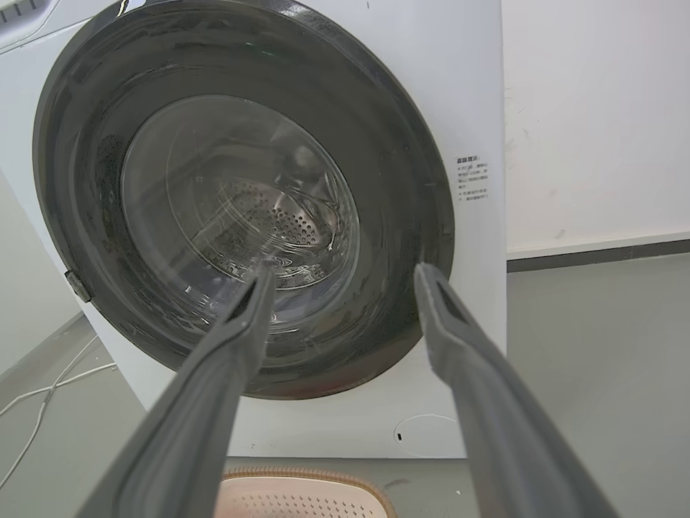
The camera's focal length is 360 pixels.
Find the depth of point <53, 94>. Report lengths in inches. 14.2 in
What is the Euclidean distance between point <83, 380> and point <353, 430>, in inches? 37.4 in
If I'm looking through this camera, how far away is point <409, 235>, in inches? 14.5 in
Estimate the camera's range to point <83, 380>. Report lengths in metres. 1.061 m
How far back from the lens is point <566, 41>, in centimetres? 77.8 cm
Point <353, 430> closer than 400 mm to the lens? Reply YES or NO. NO
